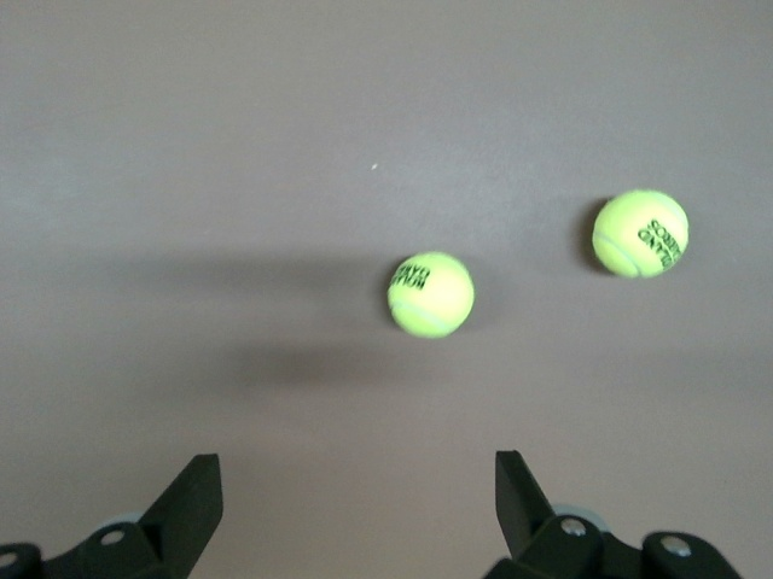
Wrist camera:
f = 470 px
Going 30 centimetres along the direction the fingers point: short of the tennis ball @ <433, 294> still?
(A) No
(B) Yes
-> A
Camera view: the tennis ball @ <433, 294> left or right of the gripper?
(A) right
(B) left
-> A
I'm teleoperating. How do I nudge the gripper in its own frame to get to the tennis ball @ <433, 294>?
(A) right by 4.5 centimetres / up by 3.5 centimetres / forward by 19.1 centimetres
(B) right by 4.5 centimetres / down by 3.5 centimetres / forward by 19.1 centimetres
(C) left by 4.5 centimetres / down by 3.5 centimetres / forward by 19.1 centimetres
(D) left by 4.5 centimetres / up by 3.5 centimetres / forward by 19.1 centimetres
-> A
